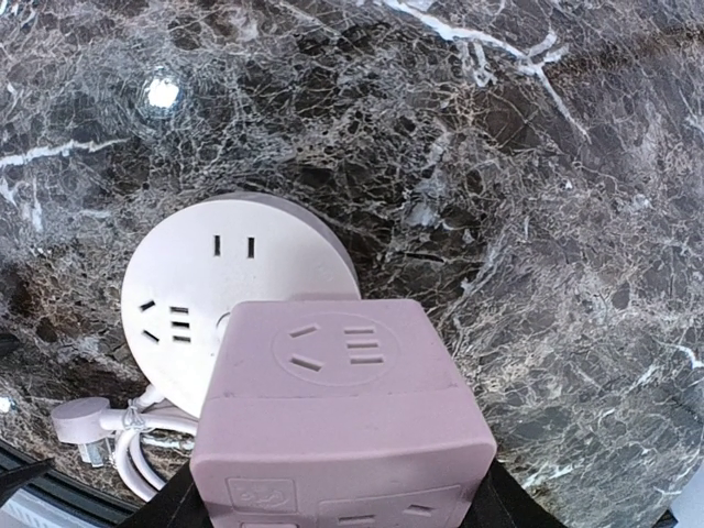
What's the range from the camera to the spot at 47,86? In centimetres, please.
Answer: 13.4 centimetres.
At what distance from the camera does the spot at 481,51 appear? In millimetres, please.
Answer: 141 millimetres.
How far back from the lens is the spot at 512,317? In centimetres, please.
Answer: 17.6 centimetres.
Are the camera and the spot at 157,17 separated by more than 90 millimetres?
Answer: Yes.
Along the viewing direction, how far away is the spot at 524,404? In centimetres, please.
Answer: 19.1 centimetres.
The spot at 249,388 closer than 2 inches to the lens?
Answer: No.
